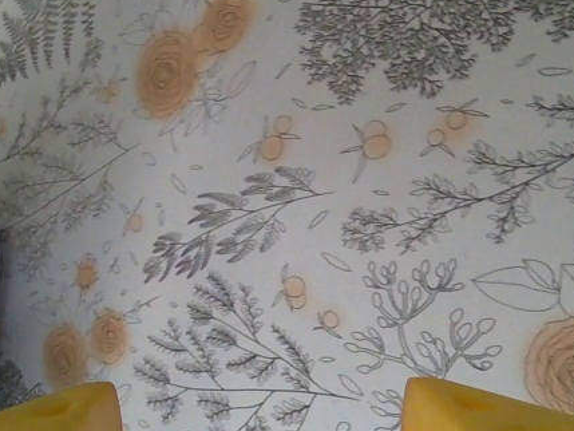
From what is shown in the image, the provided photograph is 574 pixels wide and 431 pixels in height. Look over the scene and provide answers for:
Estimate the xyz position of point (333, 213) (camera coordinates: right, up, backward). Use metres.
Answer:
(0.018, 0.001, -0.211)

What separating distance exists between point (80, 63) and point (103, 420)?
0.263 metres

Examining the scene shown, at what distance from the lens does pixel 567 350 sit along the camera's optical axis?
0.168 metres

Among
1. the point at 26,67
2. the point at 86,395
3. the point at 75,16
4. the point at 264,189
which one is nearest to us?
the point at 86,395

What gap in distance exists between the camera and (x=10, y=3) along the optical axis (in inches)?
13.39

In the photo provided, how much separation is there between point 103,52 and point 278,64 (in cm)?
12.0

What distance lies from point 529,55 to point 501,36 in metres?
0.012

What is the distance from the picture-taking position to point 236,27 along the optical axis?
24.0cm

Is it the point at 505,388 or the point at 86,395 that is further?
the point at 505,388

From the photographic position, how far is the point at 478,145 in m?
0.184

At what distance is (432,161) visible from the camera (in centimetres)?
19.2

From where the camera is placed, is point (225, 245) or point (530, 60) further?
point (225, 245)

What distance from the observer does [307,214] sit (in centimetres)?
21.7

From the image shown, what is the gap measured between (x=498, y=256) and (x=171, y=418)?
16.8cm

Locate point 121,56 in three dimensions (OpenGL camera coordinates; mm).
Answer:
(-91, 87, -280)

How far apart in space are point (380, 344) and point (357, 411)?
28 millimetres

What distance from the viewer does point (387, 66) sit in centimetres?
20.2

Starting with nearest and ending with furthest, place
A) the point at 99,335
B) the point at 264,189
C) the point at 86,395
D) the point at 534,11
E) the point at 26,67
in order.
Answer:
the point at 86,395
the point at 534,11
the point at 264,189
the point at 99,335
the point at 26,67

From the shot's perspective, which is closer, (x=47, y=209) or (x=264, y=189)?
(x=264, y=189)

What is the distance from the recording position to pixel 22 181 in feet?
1.065

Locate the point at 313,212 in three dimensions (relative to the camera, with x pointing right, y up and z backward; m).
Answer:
(0.011, 0.001, -0.216)

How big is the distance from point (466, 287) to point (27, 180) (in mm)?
269

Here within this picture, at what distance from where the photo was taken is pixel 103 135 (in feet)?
0.935
